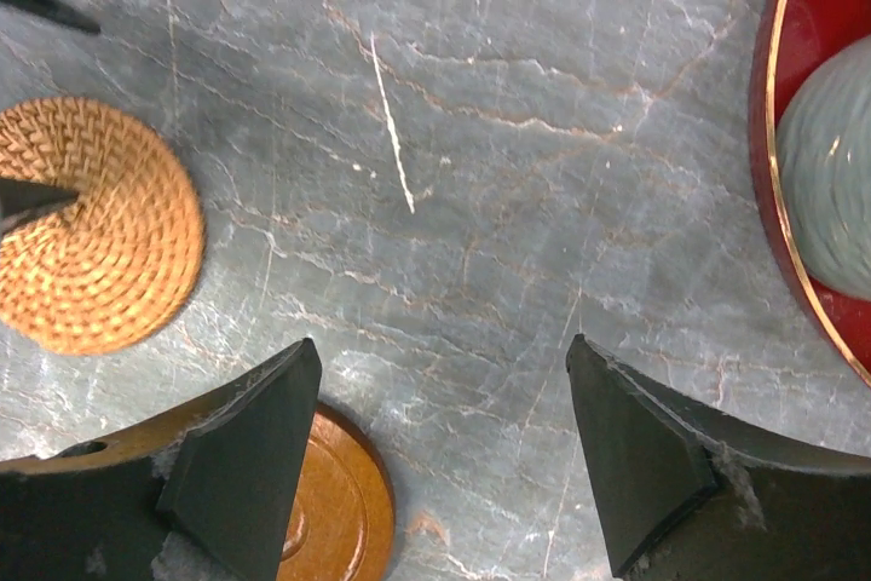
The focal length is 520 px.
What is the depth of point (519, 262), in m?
0.211
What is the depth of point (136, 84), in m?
0.202
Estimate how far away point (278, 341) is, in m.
0.215
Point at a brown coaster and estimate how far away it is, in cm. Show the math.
Pixel: (99, 265)
Endpoints: (56, 98), (120, 348)
Span in the image = sqrt((120 - 56)^2 + (348 - 98)^2) = 258 px
True span ≈ 9.9 cm
Depth = focal length * true span / span in the image = 520 * 9.9 / 258 = 20.0 cm
